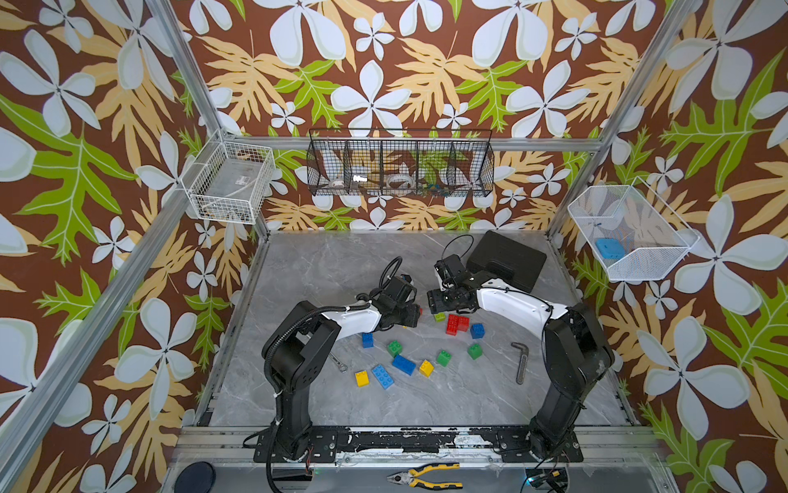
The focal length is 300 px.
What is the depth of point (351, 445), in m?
0.764
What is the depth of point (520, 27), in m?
0.726
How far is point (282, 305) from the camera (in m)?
1.018
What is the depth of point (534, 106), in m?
0.877
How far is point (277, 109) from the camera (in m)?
0.884
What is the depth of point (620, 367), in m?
0.900
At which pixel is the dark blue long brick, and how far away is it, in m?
(408, 366), 0.876 m
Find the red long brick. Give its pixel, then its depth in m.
(455, 324), 0.949 m
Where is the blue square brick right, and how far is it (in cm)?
(478, 330), 92.9 cm
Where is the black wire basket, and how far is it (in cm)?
(399, 162), 99.6 cm
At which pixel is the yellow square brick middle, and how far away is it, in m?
(427, 369), 0.867 m
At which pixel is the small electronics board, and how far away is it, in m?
(539, 478), 0.752 m
